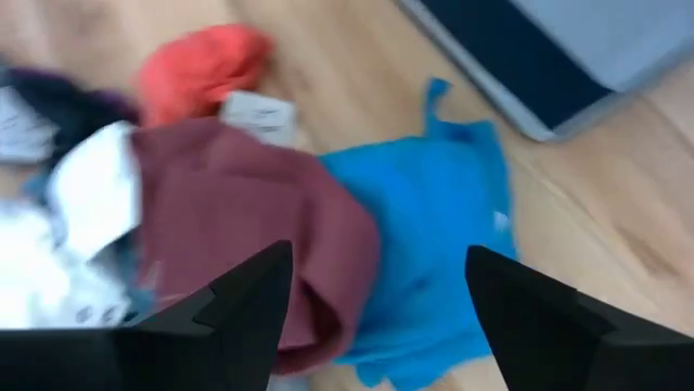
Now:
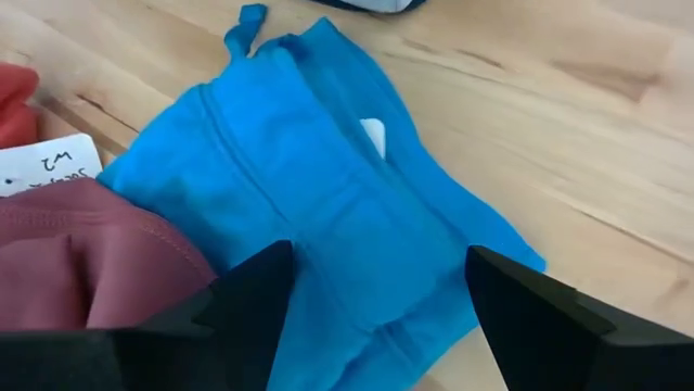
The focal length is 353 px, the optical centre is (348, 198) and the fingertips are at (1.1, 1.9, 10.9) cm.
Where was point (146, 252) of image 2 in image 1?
[352, 227]
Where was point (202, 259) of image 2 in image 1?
[379, 245]
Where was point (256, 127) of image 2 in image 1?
[441, 188]
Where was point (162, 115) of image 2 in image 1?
[376, 146]
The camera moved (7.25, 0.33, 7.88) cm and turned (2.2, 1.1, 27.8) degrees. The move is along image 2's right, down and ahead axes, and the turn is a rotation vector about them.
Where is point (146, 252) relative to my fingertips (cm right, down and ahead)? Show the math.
Same point in image 1: (352, 227)
Lens distortion: small
Corrected for the turn = (352, 227) rotated by (-2.2, -1.1, -27.8) degrees = (362, 237)
Shift in x = 362 - 146 = 216 px
Pixels from centre = 362 - 348 = 14 px
Depth = (focal length * move right - pixels from centre * move ahead) / shift = (353 * 7.25 - 14 * 7.88) / 216 = (2559.25 - 110.32) / 216 = 2448.93 / 216 = 11.3 cm
Right of the camera = (x - centre x) * depth / focal length = (146 - 348) * 11.3 / 353 = -6.5 cm
Down from the camera = (y - centre y) * depth / focal length = (252 - 198) * 11.3 / 353 = 1.7 cm
From the fingertips = (right, down, depth) - fingertips = (-6.5, 1.7, 11.3) - (1.1, 1.9, 10.9) = (-7.6, -0.2, 0.4) cm
Between the fingers? no
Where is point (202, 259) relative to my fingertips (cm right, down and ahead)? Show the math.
Same point in image 1: (379, 245)
Lens distortion: small
Corrected for the turn = (379, 245) rotated by (-2.2, -1.1, -27.8) degrees = (394, 240)
Shift in x = 394 - 202 = 192 px
Pixels from centre = 394 - 348 = 46 px
Depth = (focal length * move right - pixels from centre * move ahead) / shift = (353 * 7.25 - 46 * 7.88) / 192 = (2559.25 - 362.48) / 192 = 2196.77 / 192 = 11.4 cm
Right of the camera = (x - centre x) * depth / focal length = (202 - 348) * 11.4 / 353 = -4.7 cm
Down from the camera = (y - centre y) * depth / focal length = (259 - 198) * 11.4 / 353 = 2.0 cm
From the fingertips = (right, down, depth) - fingertips = (-4.7, 2.0, 11.4) - (1.1, 1.9, 10.9) = (-5.8, 0.1, 0.5) cm
Between the fingers? no
